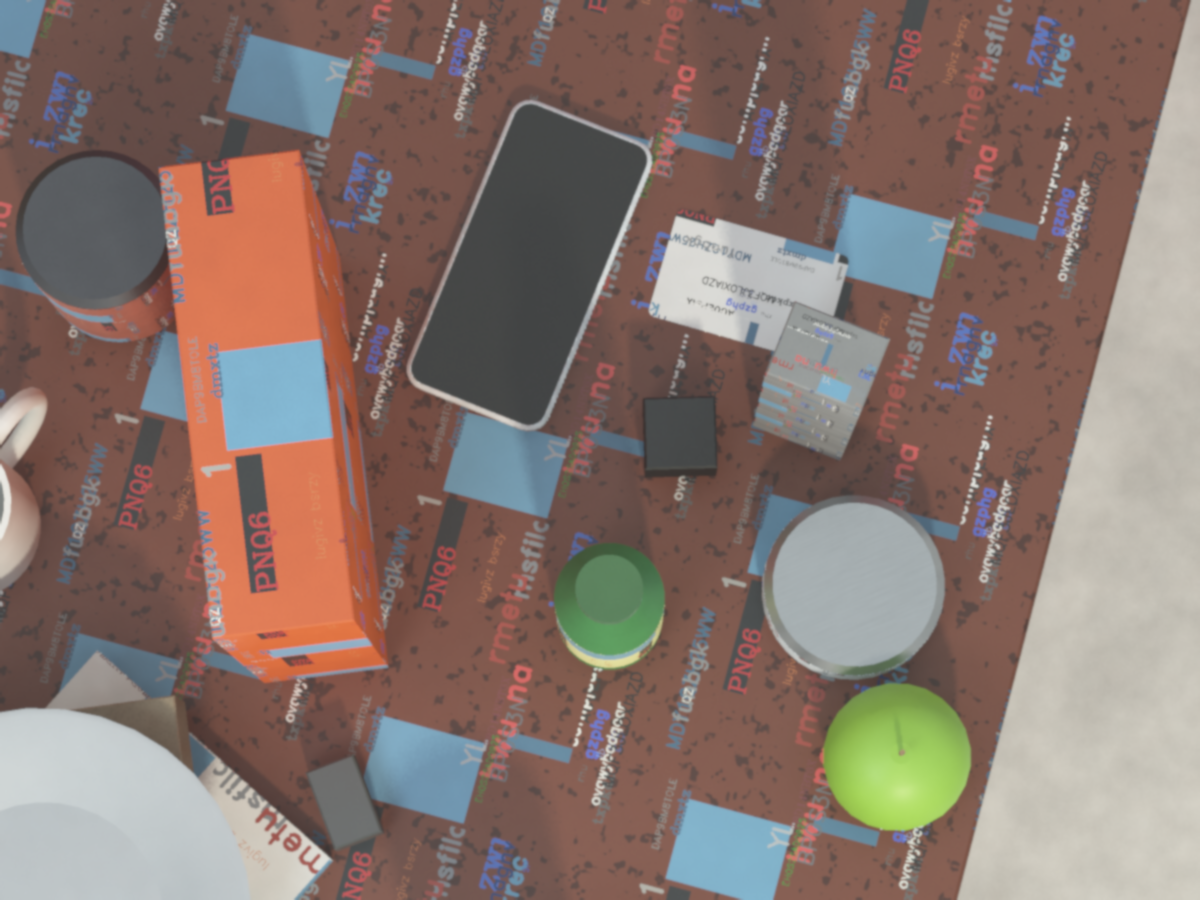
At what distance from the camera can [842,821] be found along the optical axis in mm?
2060

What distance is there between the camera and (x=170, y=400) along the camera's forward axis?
208.6cm

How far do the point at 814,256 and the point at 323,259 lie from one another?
281 mm

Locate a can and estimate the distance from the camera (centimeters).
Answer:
(853, 587), 203.9 centimeters

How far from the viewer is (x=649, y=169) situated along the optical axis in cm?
209.2

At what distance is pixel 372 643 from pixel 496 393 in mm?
187

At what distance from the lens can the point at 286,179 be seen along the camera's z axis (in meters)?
1.82

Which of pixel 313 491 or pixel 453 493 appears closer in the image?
pixel 313 491

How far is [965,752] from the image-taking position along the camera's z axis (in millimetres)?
2018

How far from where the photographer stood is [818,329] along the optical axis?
190.3 cm

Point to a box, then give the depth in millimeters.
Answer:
(818, 380), 1900 millimeters

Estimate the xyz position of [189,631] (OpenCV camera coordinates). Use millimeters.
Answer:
(-196, 86, 2073)

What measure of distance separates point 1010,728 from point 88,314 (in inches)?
38.49

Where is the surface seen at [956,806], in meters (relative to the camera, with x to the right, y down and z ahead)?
(0.169, 0.169, 2.061)

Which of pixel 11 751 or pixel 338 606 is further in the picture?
pixel 11 751

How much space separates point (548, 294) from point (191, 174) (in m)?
0.30

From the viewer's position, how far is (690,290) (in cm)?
209.1

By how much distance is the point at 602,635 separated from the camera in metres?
1.95
